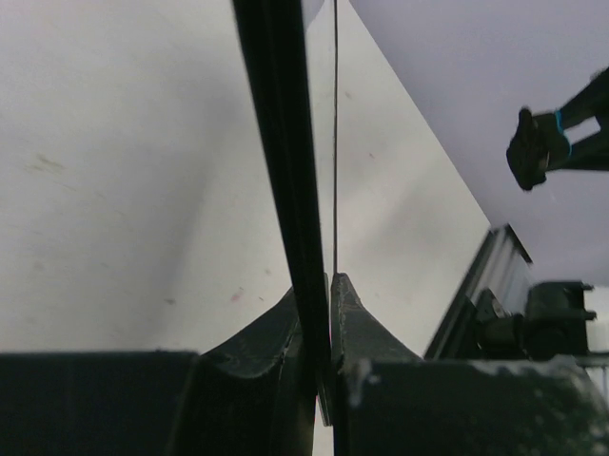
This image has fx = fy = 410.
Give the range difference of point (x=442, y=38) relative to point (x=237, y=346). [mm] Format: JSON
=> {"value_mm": 594}
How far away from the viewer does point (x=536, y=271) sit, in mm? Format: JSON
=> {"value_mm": 765}
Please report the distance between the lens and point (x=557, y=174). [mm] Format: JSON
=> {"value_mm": 666}
